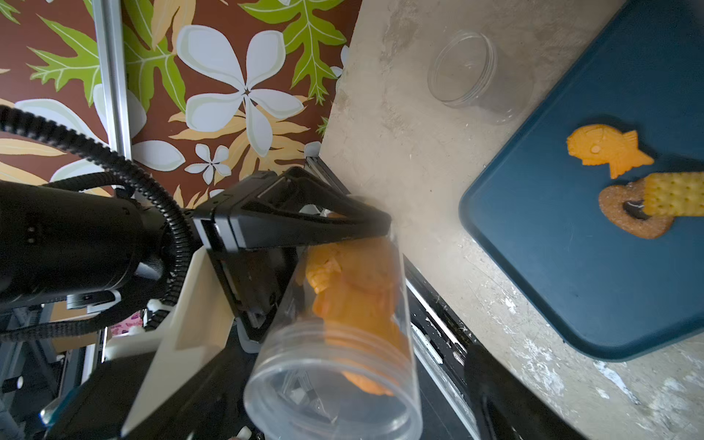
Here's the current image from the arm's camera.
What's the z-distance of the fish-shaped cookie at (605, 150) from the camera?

23.3cm

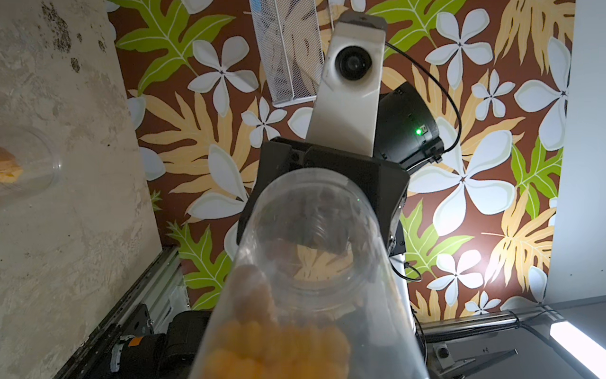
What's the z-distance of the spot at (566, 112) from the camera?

73.7cm

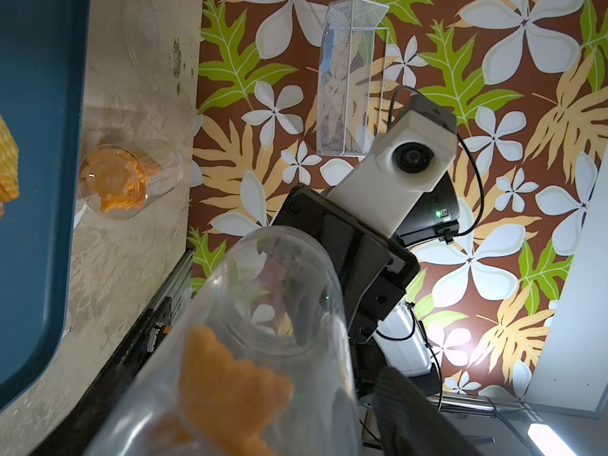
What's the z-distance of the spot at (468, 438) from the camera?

83.7cm

